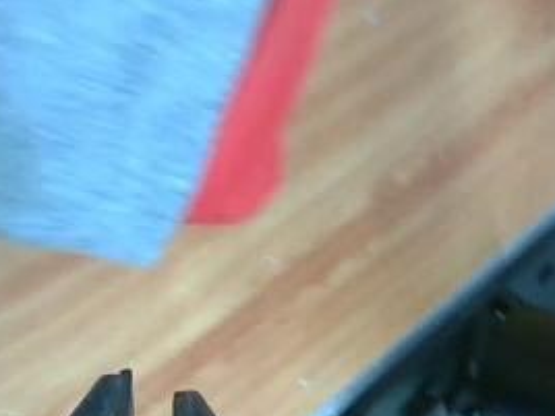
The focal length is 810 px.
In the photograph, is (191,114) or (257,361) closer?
(191,114)

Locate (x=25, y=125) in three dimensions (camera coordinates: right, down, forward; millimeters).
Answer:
(-60, -20, 191)

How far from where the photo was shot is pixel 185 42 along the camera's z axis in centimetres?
22.2

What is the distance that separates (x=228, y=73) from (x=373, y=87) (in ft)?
0.380

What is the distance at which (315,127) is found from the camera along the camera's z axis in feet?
1.040

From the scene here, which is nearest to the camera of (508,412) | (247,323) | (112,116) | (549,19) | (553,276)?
(112,116)

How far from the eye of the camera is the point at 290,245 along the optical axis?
1.043 ft

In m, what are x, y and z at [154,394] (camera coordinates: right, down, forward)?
(-0.043, 0.065, 0.278)

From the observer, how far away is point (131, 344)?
0.874 feet

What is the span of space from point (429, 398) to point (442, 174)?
0.355 feet

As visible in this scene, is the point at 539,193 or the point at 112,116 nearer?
the point at 112,116

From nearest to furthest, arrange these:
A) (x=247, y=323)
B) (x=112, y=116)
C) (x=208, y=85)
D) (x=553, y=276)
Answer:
(x=112, y=116), (x=208, y=85), (x=247, y=323), (x=553, y=276)

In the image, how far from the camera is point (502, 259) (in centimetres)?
44.2

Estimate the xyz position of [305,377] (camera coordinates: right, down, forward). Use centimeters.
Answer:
(1.1, 7.1, 33.9)

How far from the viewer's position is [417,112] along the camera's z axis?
36.3cm

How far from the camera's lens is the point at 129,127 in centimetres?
21.5

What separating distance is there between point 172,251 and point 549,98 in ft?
0.828

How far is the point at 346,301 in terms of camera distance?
0.350 m

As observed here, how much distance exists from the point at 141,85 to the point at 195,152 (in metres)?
0.026

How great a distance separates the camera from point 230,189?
0.252 metres

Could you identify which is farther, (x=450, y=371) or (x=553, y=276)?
(x=553, y=276)

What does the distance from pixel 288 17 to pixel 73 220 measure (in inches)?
3.52

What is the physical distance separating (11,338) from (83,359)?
29 millimetres
